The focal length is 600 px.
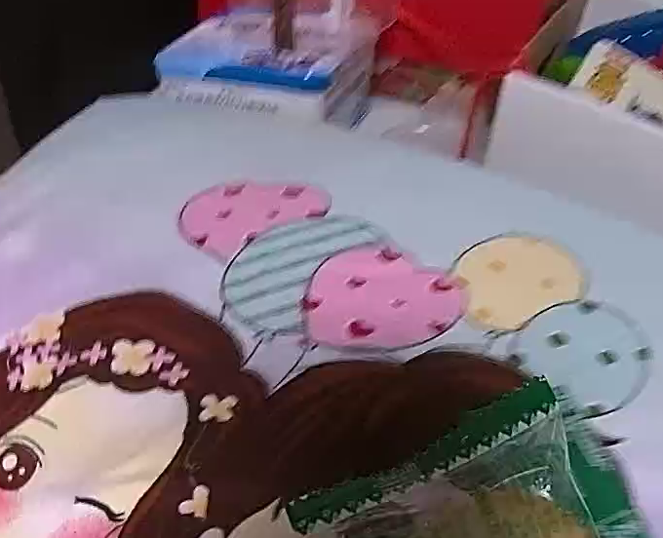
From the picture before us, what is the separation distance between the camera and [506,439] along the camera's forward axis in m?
0.122

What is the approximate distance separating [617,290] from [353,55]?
26.7 cm

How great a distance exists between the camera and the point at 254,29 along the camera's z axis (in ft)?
1.442

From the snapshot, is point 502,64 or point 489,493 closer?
point 489,493

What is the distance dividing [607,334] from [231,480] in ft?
0.549

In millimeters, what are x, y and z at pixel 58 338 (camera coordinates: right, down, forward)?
(-118, 22, 237)

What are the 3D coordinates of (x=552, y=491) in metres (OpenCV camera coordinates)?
(0.044, 0.045, 0.110)

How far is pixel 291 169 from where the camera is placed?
1.047 feet

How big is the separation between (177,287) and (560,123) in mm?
231

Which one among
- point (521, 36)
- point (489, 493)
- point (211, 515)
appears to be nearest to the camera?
point (489, 493)

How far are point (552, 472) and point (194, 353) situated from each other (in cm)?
15.4

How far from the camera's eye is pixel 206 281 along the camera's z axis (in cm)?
25.8

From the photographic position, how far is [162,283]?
257 millimetres

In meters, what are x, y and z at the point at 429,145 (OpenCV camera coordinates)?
(0.067, -0.091, 0.429)

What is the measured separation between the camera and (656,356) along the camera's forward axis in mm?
231

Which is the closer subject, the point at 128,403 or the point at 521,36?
the point at 128,403

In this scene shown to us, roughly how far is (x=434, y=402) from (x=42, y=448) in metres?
0.152

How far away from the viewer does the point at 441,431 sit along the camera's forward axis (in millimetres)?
207

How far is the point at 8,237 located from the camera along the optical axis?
0.284 m

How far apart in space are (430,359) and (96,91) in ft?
1.306

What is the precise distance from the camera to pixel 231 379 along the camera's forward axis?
222 millimetres

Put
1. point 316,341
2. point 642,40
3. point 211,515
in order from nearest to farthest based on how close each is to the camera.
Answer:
point 211,515 → point 316,341 → point 642,40

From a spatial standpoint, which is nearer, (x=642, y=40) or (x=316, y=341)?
(x=316, y=341)
